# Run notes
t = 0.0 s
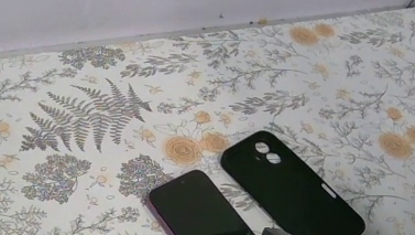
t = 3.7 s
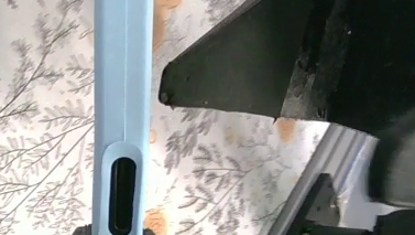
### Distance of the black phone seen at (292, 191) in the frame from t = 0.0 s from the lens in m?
0.510

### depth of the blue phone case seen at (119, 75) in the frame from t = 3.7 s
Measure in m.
0.097

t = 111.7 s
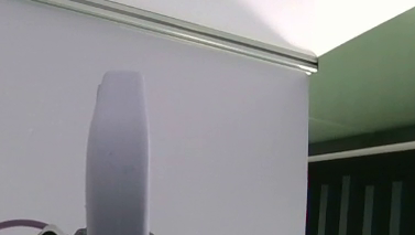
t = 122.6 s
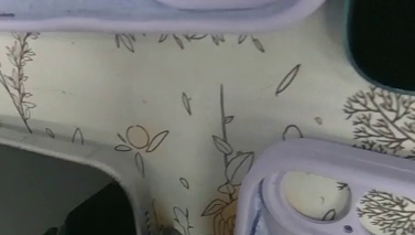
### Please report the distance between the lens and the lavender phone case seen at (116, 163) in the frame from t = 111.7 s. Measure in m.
0.091

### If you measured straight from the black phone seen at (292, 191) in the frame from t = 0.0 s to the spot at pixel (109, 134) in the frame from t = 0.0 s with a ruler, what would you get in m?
0.202

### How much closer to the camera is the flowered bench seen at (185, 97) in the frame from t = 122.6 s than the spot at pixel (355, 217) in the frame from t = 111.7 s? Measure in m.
2.369

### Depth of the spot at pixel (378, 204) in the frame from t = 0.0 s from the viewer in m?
0.536

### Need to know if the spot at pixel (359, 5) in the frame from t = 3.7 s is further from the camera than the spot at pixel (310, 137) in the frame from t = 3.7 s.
No.

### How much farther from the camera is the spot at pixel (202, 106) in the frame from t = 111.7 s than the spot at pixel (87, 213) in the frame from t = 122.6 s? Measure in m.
0.854

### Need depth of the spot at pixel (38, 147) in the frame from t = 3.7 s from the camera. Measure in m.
0.246

